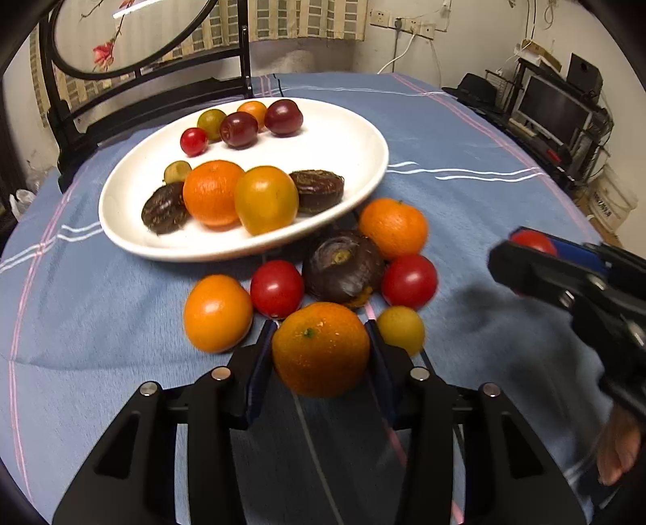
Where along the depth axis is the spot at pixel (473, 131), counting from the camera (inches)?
12.3
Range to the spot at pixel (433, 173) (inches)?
8.7
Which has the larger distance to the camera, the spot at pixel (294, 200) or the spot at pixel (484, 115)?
spot at pixel (484, 115)
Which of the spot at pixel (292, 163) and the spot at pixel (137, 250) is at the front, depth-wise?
spot at pixel (137, 250)
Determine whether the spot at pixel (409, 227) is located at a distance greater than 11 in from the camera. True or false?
false
